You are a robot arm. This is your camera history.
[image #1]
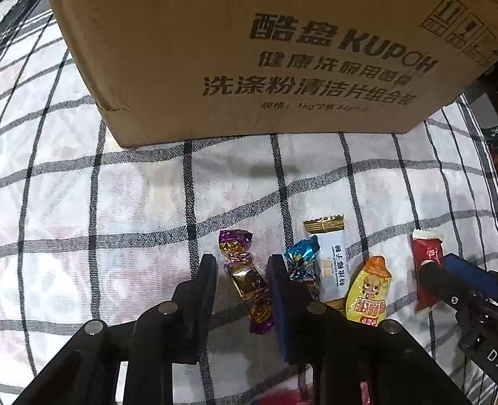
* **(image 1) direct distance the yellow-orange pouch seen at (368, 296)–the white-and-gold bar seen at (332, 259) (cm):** 3.3
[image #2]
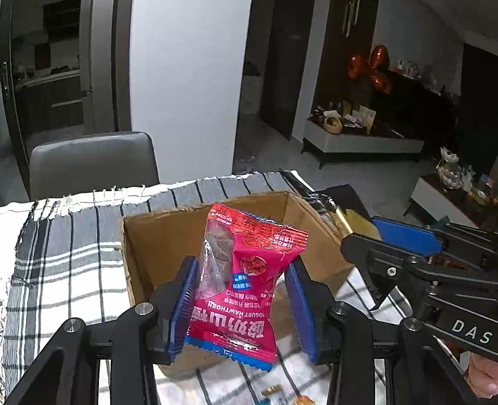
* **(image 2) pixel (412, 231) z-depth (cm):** 14.3
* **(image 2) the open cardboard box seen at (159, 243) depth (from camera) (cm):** 29.7
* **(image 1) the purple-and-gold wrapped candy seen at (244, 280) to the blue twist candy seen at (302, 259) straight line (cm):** 3.3
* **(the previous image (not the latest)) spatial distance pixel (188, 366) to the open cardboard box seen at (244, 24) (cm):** 16.3
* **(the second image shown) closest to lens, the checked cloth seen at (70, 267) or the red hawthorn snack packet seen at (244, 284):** red hawthorn snack packet
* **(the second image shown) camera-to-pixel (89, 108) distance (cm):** 120.6
